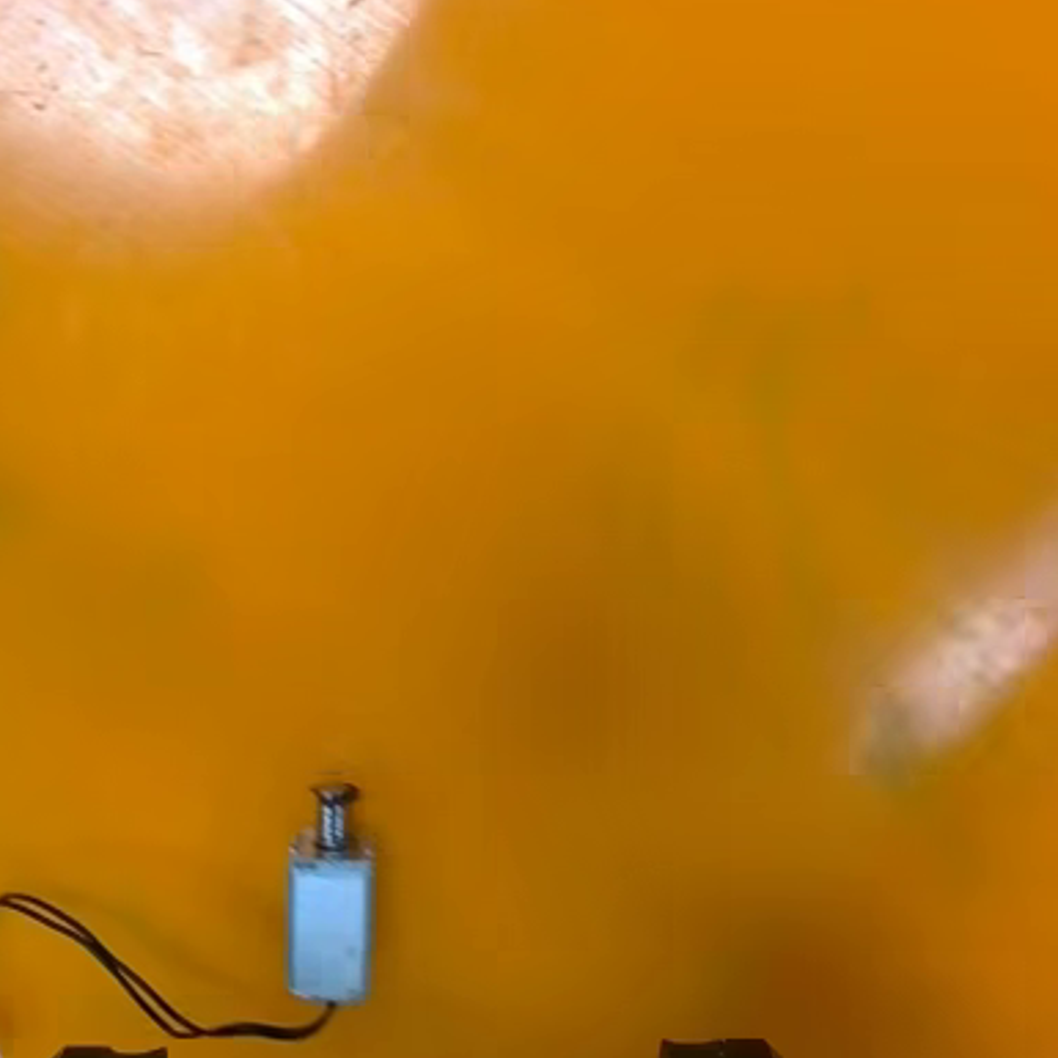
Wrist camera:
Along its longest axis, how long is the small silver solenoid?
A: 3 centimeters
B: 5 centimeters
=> A
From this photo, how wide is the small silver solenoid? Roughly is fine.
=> 1 centimeter.
